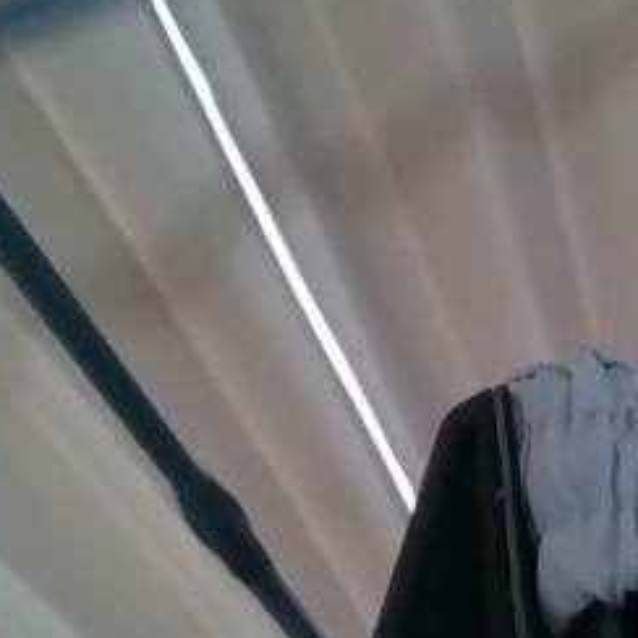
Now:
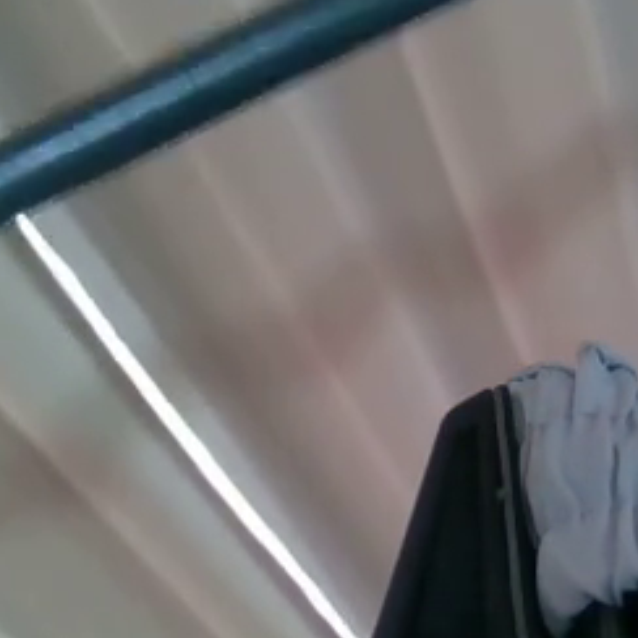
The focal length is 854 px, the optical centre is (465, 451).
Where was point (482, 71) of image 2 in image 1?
out of view
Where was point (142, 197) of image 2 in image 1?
[269, 11]
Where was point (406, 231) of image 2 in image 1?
[485, 66]
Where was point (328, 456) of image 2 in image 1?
[394, 283]
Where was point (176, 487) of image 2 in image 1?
[267, 294]
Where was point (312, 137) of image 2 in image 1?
out of view
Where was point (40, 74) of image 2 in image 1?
out of view
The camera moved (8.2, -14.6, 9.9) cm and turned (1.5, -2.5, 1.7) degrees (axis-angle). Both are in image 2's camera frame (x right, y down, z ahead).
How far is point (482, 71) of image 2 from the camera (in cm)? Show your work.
Match in image 1: out of view, so can't triangulate
Depth ~ 57.6 cm
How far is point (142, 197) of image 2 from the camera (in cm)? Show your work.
Match in image 1: (269, 11)
Lens distortion: small
Without the rotation = (269, 11) rotated by (-1.5, 2.5, -1.7) degrees = (298, 48)
Parallax in x = 298 - 142 = 156 px
Pixels from centre = 298 - 465 = -167 px
Depth = (focal length * move right - pixels from centre * move ahead) / parallax = (854 * 8.2 - (-167) * 9.9) / 156 = (7002.8 - (-1653.3)) / 156 = 8656.1 / 156 = 55.5 cm
